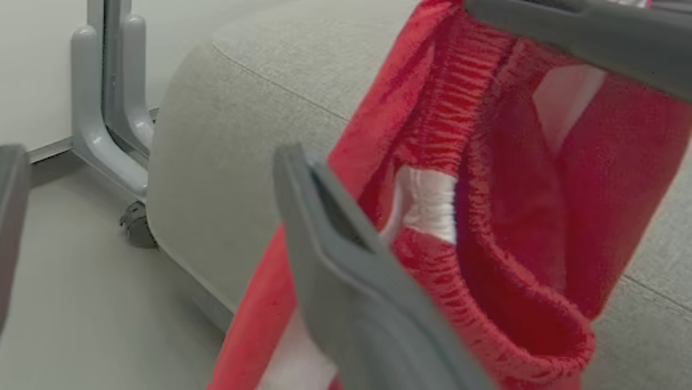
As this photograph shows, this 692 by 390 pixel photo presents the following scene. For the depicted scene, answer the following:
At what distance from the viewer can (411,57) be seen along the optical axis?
191mm

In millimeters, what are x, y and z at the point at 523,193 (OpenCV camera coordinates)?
(52, -1, 219)

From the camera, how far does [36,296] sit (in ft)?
2.31

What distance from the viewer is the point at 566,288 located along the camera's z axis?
0.23 m

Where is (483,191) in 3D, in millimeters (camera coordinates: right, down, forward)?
(39, -2, 208)

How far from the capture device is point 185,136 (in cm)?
57.8

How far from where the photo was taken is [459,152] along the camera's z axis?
7.70 inches

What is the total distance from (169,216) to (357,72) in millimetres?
239

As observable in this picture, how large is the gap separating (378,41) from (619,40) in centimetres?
39.9

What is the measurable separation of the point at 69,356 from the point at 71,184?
0.30 metres

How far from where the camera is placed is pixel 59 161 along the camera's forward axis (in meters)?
0.91

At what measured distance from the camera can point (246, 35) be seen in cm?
57.4

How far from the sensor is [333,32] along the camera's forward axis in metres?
0.57

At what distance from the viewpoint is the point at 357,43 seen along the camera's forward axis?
0.56m

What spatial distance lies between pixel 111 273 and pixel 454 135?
2.157 ft

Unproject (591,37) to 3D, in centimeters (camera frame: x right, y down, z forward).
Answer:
(5.8, -3.9, 17.3)

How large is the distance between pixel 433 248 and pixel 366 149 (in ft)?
0.11

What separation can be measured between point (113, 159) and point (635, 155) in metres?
0.74
